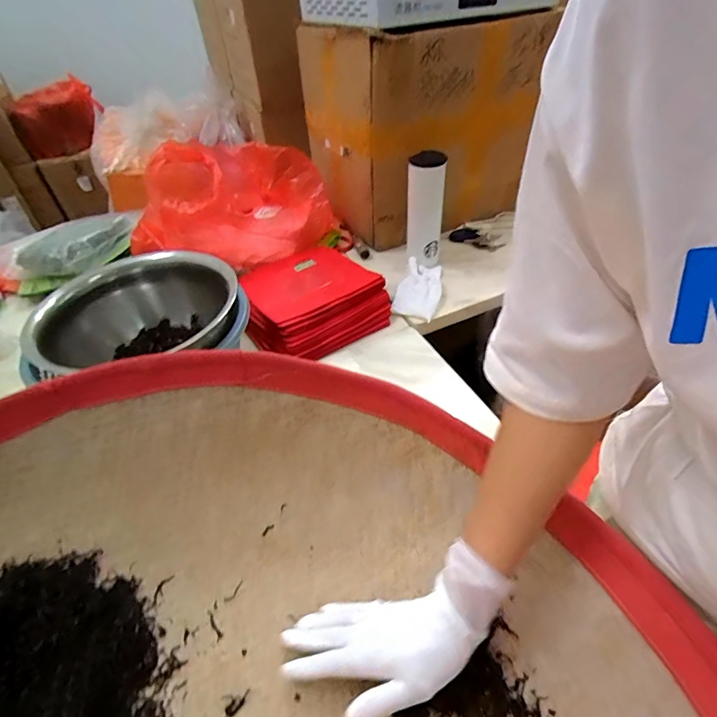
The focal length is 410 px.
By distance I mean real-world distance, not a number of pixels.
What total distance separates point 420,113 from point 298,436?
2.091 ft

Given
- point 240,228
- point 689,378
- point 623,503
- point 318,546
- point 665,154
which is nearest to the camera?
point 665,154

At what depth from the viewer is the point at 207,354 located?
0.485m

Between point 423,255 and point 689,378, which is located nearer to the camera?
point 689,378

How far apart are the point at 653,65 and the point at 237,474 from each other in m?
0.499

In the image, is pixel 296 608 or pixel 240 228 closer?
pixel 296 608

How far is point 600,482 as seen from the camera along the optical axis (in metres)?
0.432

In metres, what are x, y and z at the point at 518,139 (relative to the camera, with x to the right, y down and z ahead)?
(0.352, -0.481, 0.910)

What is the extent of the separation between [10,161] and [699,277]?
246.0 cm

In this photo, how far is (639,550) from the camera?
40.9 cm

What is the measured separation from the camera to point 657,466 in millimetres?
355

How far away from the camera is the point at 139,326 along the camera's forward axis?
71.8 cm

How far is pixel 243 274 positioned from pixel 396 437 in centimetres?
51.9

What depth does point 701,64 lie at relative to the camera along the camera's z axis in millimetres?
164

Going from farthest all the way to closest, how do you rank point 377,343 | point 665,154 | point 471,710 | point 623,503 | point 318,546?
point 377,343
point 318,546
point 623,503
point 471,710
point 665,154

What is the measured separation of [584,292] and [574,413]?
0.338 ft

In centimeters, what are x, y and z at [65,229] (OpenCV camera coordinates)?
(-65.1, -28.8, 92.1)

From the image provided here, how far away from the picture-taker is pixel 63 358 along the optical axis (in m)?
0.663

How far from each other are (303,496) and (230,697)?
193 millimetres

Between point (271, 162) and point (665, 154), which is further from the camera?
point (271, 162)

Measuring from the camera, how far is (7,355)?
76.5 cm

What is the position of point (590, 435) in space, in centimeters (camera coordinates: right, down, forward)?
(19.3, 6.4, 34.5)

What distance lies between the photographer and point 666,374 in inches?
9.05
